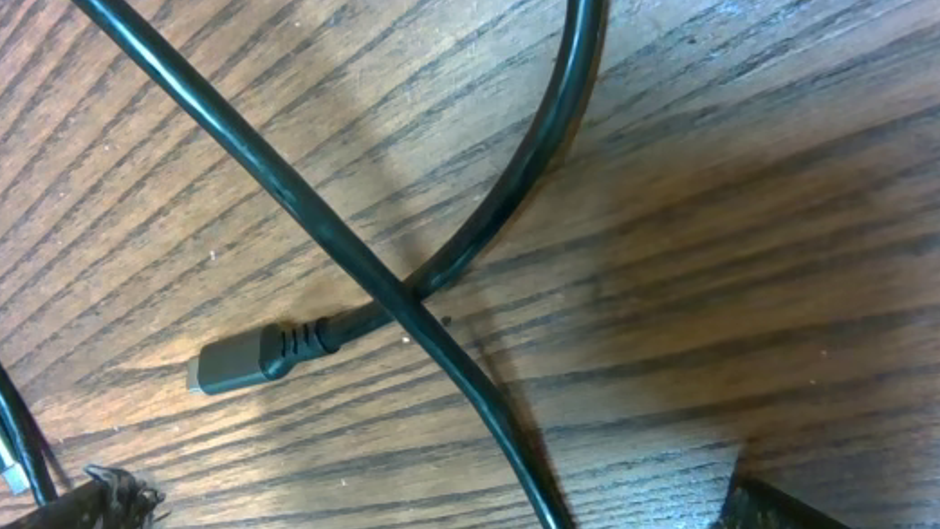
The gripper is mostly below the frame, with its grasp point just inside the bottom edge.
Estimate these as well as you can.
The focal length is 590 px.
For the black plug seen at (251, 358), what's the left/right correction for the gripper? (in centimetres)
3.8 cm to the left.

How much more must the gripper move forward for its fingers to be level with the black plug seen at (251, 358)? (in centimetres)
2.7 cm.

Up-down offset from the TCP line to the black plug seen at (251, 358), per the wrist camera? (in centimetres)
1.2 cm up.

